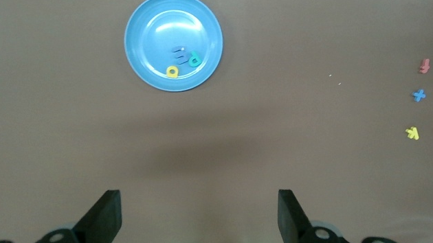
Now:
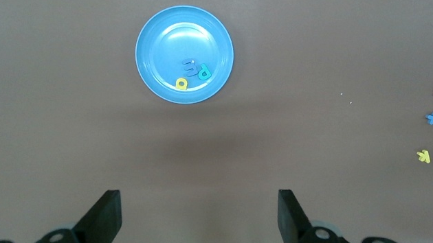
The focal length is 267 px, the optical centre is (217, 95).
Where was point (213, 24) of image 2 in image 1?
[201, 10]
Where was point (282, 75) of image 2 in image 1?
[272, 59]
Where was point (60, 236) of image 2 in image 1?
on the gripper
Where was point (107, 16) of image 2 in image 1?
[94, 7]
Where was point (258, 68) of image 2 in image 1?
[247, 53]
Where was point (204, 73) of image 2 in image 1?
[194, 60]
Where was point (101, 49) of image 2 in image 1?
[89, 40]
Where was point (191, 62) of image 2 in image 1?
[181, 49]
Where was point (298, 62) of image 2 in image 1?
[286, 46]
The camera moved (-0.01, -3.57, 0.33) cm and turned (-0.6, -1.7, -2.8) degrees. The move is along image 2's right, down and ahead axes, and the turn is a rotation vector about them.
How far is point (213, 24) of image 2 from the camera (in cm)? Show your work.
Match in image 1: (201, 10)
Lens distortion: small
With the camera's turn undone = (201, 10) rotated by (0.6, 1.7, 2.8) degrees = (213, 7)
Shift in y = 7 - 24 = -17 px
Pixels from centre = 7 - 95 = -88 px
Depth = (focal length * move down - pixels from centre * move ahead) / shift = (267 * (-3.57) - (-88) * 0.33) / (-17) = (-953.19 - (-29.04)) / (-17) = -924.15 / (-17) = 54.4 cm
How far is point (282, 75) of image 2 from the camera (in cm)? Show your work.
Match in image 1: (272, 59)
Lens distortion: small
With the camera's turn undone = (272, 59) rotated by (0.6, 1.7, 2.8) degrees = (282, 59)
Shift in y = 59 - 75 = -16 px
Pixels from centre = 59 - 95 = -36 px
Depth = (focal length * move down - pixels from centre * move ahead) / shift = (267 * (-3.57) - (-36) * 0.33) / (-16) = (-953.19 - (-11.88)) / (-16) = -941.31 / (-16) = 58.8 cm
